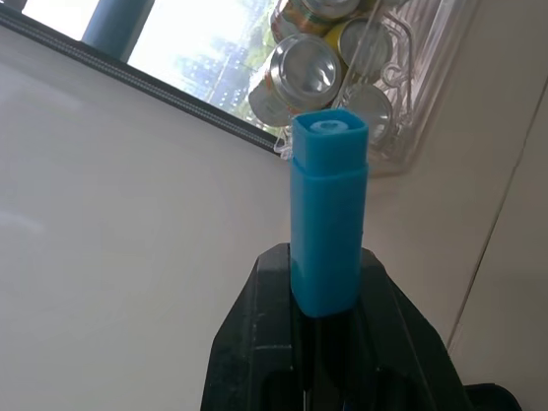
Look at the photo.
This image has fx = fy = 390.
The nearer to the camera, of the spot at [43, 70] and the spot at [523, 113], is the spot at [523, 113].
The distance between the lens and the spot at [359, 228] is 6.3 cm.
The distance from the camera to the spot at [6, 83] is 52.0 cm.
From the camera's viewpoint, the farther of the spot at [108, 284] and the spot at [418, 107] is the spot at [108, 284].
The distance between the lens and the spot at [325, 119] is 6.5 cm.
The Euclidean distance from the spot at [6, 83] to the spot at [523, 113] measures 59.4 cm.
The spot at [108, 284] lies at a distance from the spot at [418, 107] of about 49.5 cm.
